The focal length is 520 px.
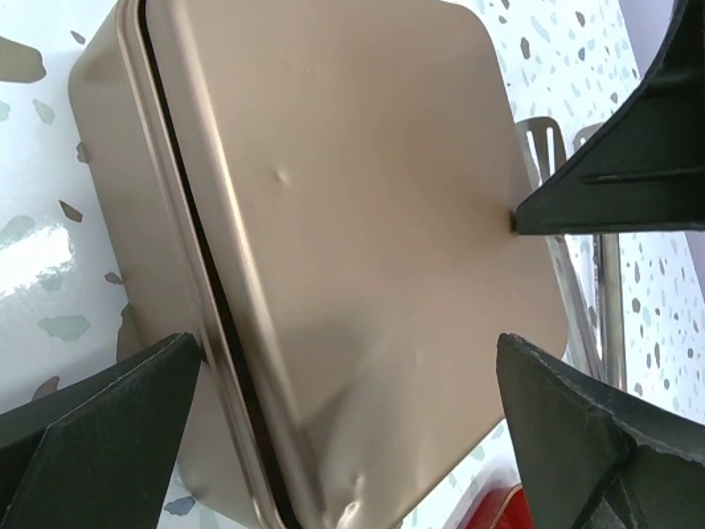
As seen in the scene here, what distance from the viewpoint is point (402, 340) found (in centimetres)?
17.9

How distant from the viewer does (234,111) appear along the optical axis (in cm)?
14.3

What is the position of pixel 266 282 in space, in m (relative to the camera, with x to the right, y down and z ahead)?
(-0.024, 0.005, 0.144)

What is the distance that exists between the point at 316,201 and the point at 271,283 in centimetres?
3.2

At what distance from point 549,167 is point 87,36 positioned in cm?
28.0

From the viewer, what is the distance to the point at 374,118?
185mm

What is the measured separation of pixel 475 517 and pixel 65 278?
0.819 ft

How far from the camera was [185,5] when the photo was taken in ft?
0.445

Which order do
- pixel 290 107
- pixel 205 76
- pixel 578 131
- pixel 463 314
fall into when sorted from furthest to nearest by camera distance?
1. pixel 578 131
2. pixel 463 314
3. pixel 290 107
4. pixel 205 76

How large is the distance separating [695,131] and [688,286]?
1.629 feet

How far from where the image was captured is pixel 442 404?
0.188m

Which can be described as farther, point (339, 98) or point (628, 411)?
point (339, 98)

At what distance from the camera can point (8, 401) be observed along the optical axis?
0.531 ft

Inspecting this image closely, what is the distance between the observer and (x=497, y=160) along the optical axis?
0.245 metres

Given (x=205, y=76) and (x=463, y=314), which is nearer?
(x=205, y=76)

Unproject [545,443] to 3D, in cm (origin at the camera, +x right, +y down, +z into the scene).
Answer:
(4.1, 3.8, 10.8)

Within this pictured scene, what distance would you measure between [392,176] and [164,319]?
0.302ft

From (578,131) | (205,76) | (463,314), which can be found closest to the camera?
(205,76)

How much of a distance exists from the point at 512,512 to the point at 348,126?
0.241 meters

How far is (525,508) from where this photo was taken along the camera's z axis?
0.298 meters

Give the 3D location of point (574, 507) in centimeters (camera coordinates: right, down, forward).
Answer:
(4.1, 4.4, 9.2)

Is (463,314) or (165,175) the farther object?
(463,314)

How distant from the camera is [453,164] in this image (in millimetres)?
217
